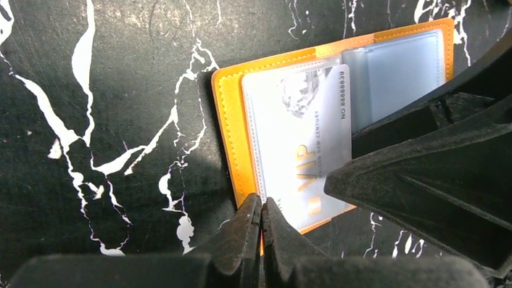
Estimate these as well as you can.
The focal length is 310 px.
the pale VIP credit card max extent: 88 millimetres
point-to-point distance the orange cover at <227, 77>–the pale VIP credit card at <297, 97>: 37 millimetres
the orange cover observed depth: 141 millimetres
